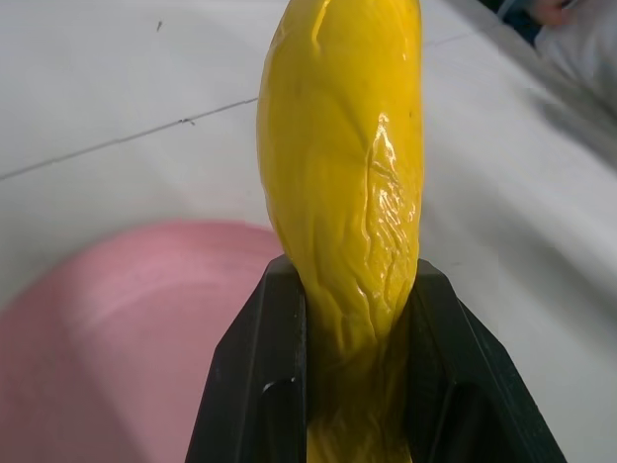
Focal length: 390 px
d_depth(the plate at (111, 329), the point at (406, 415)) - 10.1 cm
